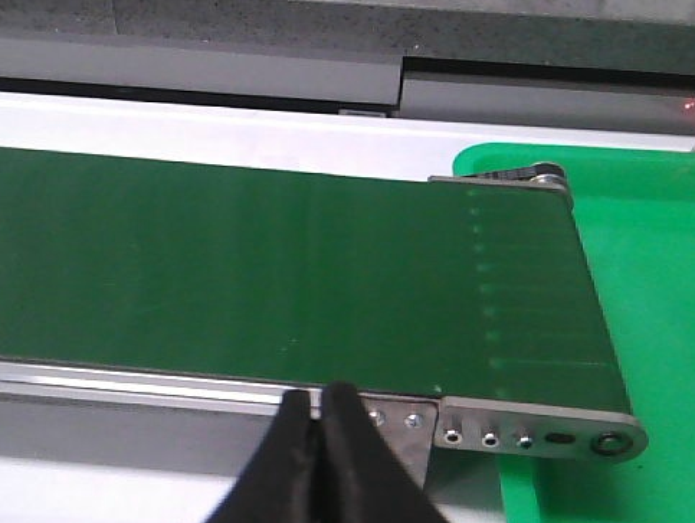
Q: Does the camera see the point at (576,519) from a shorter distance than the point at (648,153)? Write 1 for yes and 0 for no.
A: 1
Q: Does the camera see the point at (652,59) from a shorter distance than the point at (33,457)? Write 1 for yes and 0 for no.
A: 0
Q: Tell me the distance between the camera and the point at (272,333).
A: around 305 millimeters
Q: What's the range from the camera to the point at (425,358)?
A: around 299 millimeters
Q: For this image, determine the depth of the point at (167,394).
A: around 289 millimeters
